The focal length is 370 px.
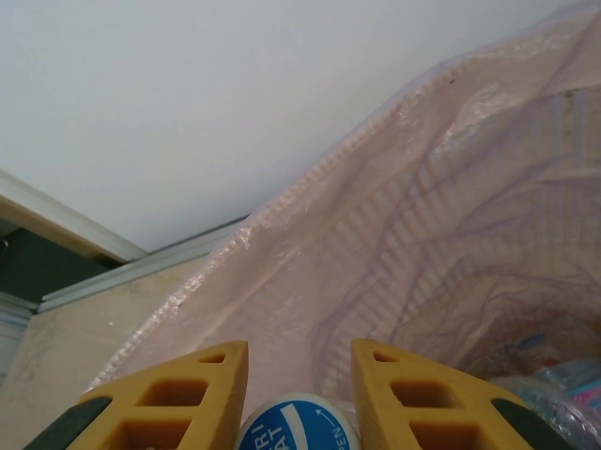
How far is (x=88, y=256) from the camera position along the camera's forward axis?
0.783 m

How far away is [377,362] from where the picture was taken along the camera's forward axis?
77mm

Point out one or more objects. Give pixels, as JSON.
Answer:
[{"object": "bin", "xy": [394, 235]}]

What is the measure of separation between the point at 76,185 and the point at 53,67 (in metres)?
0.229

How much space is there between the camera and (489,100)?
0.098 metres

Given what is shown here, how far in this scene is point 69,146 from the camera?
21.31 inches

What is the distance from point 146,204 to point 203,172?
14.7 cm

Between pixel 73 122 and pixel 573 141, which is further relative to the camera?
pixel 73 122

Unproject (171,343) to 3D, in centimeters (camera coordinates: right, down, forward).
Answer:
(-4.0, 3.8, 11.6)

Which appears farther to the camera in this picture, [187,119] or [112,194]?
[112,194]

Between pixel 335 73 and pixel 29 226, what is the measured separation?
0.635 metres

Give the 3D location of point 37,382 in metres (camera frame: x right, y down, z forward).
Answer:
(-0.466, 0.285, 0.654)

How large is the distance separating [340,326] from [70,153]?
558 millimetres

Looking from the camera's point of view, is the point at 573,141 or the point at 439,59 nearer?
the point at 573,141

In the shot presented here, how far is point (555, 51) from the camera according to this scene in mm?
91

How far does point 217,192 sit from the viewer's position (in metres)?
0.629

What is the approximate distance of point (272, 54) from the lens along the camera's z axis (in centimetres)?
42.7

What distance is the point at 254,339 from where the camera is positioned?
0.429 ft
